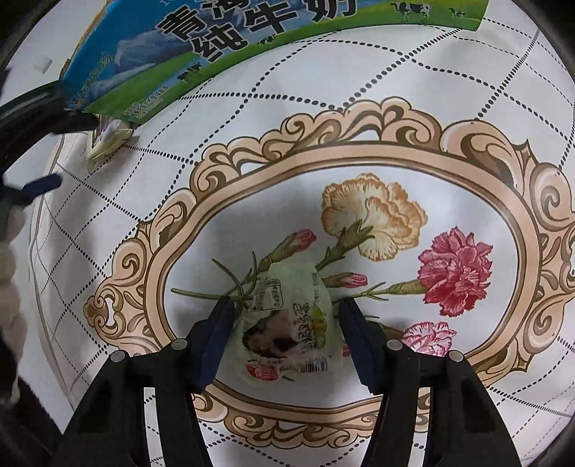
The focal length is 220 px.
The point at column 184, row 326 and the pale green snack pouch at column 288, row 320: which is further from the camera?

The point at column 184, row 326.

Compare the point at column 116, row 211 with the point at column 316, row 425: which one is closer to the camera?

The point at column 316, row 425.

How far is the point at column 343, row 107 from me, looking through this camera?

Approximately 10.5 centimeters.

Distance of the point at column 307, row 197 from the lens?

Approximately 11.5 centimeters.

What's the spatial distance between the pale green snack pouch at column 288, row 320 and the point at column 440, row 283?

Approximately 8.1 centimeters.

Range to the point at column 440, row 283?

Approximately 9.3 centimeters.

